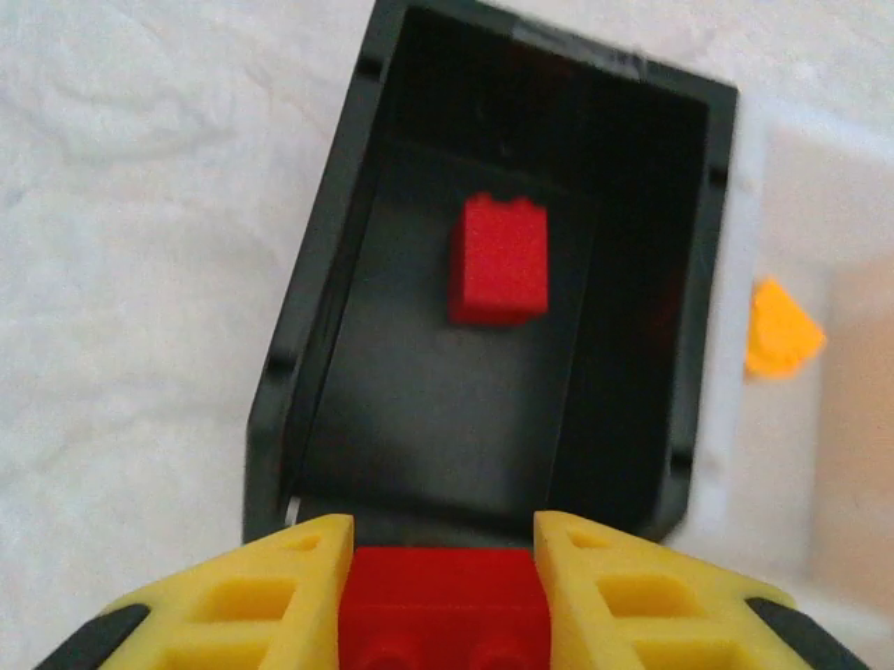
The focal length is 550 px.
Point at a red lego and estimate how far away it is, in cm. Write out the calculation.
Pixel: (497, 268)
Edges: (453, 259), (546, 259)
Span in the image = 546 - 453 = 93 px
Actual span ≈ 3.5 cm
Depth = focal length · actual span / span in the image = 550 · 3.5 / 93 = 20.7 cm
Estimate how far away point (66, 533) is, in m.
0.195
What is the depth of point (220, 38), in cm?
23.4
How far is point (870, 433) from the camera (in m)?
0.225
